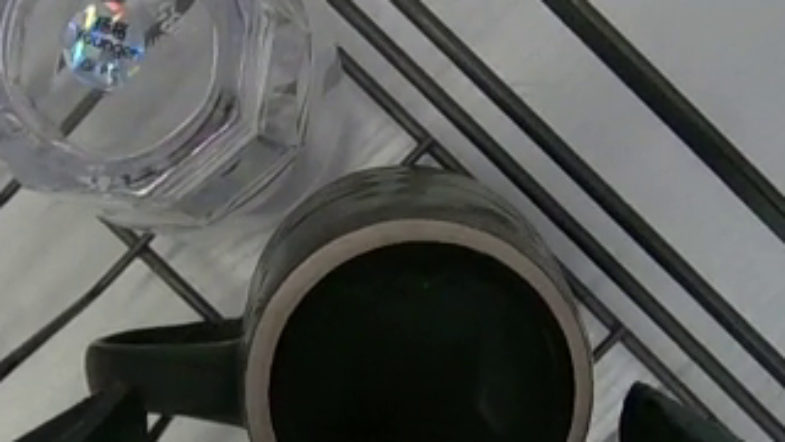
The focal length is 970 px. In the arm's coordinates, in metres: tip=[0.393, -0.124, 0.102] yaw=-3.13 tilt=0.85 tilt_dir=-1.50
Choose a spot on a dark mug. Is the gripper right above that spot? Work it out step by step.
Dark mug: pixel (415, 386)
Going straight down, the gripper lands at: (376, 394)
Offset right in the picture ≈ 0.006 m
Offset up in the picture ≈ 0.002 m
Picture right, in the arm's axes = (cos(yaw), sin(yaw)) = (cos(-3.13), sin(-3.13)) = (-1.000, -0.012)
Picture up, in the arm's axes = (-sin(yaw), cos(yaw)) = (0.012, -1.000)
Move = offset right × picture right + offset up × picture up = 0.006 × (-1.000, -0.012) + 0.002 × (0.012, -1.000) = (-0.006, -0.002) m
Goal = tip + move = (0.393, -0.124) + (-0.006, -0.002) = (0.387, -0.126) m
Length of the move = √((-0.006)² + (-0.002)²) = 0.006 m
Lined up (within 0.02 m)? 0.006 < 0.02, so yes
